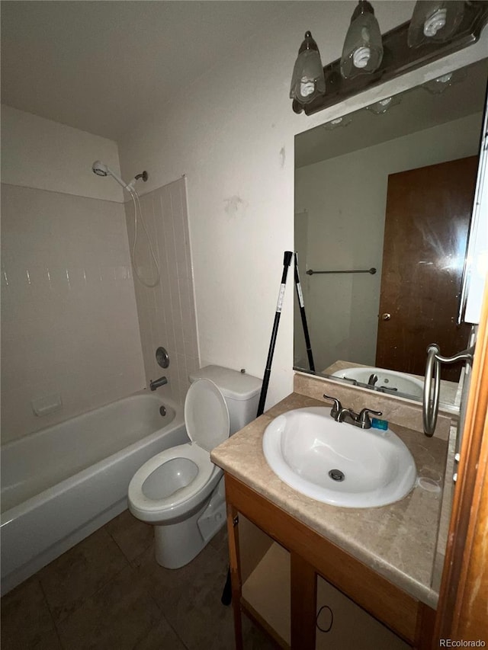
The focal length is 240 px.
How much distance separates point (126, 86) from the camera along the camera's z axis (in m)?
1.37

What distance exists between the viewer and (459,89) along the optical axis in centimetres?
73

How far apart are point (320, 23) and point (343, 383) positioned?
1.37 meters

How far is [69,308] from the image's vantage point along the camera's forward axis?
1852mm

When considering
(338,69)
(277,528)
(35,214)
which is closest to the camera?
(277,528)

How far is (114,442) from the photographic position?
200 cm

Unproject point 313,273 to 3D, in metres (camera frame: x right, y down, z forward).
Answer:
(0.32, -0.24, 1.13)

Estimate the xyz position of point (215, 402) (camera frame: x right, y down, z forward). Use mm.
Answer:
(-157, 427, 1337)

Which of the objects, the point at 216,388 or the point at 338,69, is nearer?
the point at 338,69

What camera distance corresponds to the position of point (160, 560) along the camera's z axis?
4.11ft

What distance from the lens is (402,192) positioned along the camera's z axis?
867 millimetres

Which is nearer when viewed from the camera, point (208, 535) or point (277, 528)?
point (277, 528)

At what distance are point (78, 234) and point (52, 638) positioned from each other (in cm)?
222

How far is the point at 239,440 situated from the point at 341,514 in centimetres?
39

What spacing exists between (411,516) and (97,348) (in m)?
2.19

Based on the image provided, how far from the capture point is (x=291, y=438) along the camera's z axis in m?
0.93

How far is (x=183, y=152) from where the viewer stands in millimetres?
1494

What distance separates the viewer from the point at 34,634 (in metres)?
1.03

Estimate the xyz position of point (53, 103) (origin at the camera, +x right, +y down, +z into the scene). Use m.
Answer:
(-1.16, -1.35, 1.48)

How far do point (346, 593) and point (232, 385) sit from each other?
865 millimetres

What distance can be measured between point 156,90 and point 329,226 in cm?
132

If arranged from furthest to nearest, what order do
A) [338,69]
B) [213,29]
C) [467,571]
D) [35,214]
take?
[35,214], [213,29], [338,69], [467,571]

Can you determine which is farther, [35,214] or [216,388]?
[35,214]
